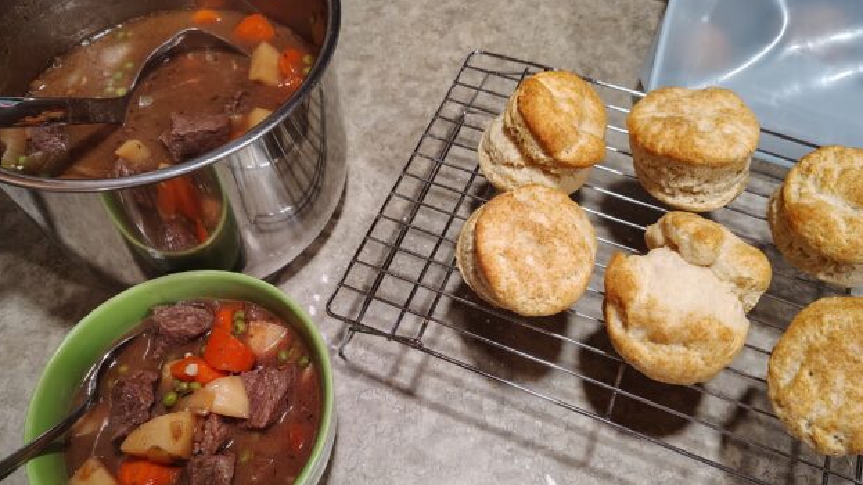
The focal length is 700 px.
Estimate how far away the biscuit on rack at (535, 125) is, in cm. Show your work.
Edge pixels: (477, 147), (606, 147)
Physical size ≈ 8.0 cm
Size in the image = 606 − 477 = 129 px
Depth = focal length × physical size ÷ size in the image = 700 × 8.0 ÷ 129 = 43.4 cm
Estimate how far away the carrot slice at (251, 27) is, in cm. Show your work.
Edge pixels: (233, 31), (274, 31)
Physical size ≈ 3.2 cm
Size in the image = 274 − 233 = 41 px
Depth = focal length × physical size ÷ size in the image = 700 × 3.2 ÷ 41 = 54.6 cm
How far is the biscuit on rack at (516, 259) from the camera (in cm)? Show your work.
Edge pixels: (455, 250), (596, 250)
Physical size ≈ 7.9 cm
Size in the image = 596 − 455 = 141 px
Depth = focal length × physical size ÷ size in the image = 700 × 7.9 ÷ 141 = 39.2 cm
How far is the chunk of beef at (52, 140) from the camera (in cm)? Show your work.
Edge pixels: (27, 140), (71, 140)
Physical size ≈ 2.9 cm
Size in the image = 71 − 27 = 44 px
Depth = focal length × physical size ÷ size in the image = 700 × 2.9 ÷ 44 = 46.1 cm
